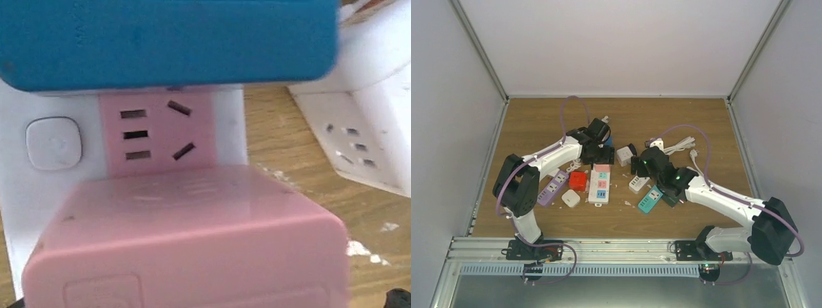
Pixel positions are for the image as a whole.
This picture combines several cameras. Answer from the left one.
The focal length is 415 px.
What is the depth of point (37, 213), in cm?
12.3
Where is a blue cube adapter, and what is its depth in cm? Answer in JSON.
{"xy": [88, 7], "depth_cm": 6.4}
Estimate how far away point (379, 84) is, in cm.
11.4
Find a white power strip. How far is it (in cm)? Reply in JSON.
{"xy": [38, 194], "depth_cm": 12.2}
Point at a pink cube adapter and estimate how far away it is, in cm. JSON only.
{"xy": [184, 271], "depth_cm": 7.3}
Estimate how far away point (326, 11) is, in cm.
7.3
